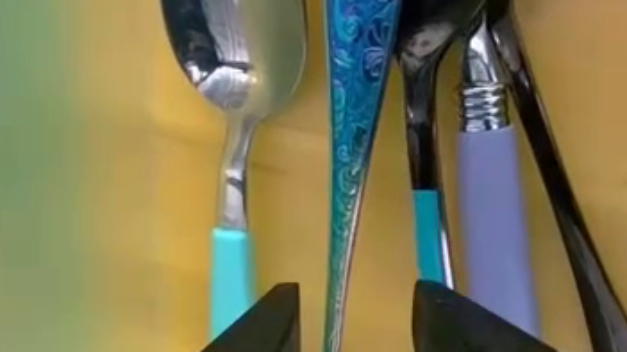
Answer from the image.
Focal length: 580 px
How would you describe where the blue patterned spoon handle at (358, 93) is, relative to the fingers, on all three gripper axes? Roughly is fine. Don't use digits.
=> Left one millimetre, up thirty-seven millimetres, forward twenty-eight millimetres.
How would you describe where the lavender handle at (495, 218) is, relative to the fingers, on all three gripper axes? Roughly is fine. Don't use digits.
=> Right thirty millimetres, up ten millimetres, forward twenty-five millimetres.
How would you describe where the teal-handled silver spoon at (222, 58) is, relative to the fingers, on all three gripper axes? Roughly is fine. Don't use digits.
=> Left thirty-one millimetres, up forty-three millimetres, forward forty millimetres.
